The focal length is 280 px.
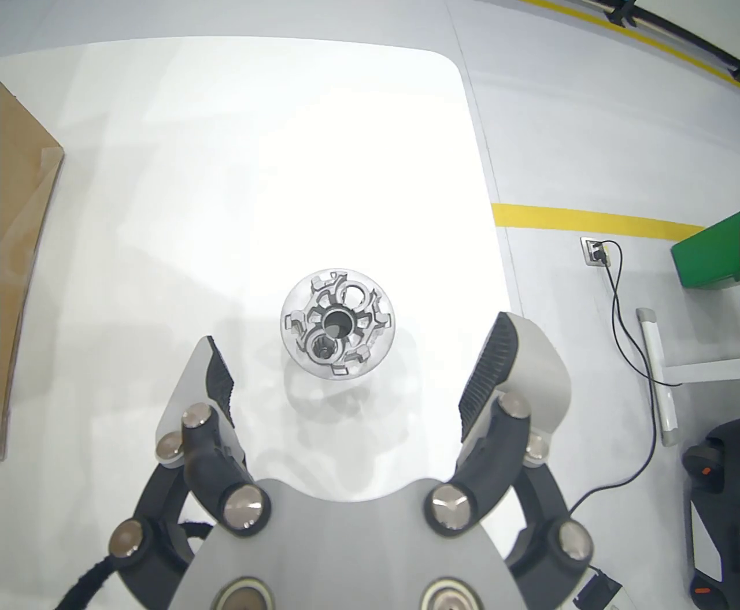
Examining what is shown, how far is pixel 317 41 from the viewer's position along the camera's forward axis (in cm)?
24.5

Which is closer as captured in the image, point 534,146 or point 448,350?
point 448,350

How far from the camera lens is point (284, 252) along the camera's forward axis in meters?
0.199

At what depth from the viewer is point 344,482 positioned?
17.2 cm

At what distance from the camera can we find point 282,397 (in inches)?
7.02

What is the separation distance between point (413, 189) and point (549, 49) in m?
2.021

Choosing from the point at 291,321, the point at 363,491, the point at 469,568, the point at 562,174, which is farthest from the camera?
the point at 562,174

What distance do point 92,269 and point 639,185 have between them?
1.858 metres

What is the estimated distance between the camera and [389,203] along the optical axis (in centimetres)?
21.8

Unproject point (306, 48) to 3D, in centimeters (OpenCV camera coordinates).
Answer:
(-5.1, -24.4, 24.2)

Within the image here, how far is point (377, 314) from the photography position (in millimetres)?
139

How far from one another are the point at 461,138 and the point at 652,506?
1.246 m

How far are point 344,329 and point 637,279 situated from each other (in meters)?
1.400

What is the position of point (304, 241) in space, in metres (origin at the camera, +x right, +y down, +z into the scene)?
(-0.041, -0.049, 0.203)

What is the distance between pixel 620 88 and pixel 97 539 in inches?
96.88

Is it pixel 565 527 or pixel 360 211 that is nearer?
pixel 565 527

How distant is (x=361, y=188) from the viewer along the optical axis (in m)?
0.218

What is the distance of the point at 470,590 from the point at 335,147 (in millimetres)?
256

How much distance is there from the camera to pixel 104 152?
0.653ft

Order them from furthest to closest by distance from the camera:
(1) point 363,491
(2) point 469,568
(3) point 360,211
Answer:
(3) point 360,211
(1) point 363,491
(2) point 469,568

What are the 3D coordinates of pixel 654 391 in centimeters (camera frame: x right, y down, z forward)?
(99.7, 27.4, 87.7)

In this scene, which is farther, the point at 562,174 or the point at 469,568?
the point at 562,174

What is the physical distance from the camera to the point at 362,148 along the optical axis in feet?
0.741
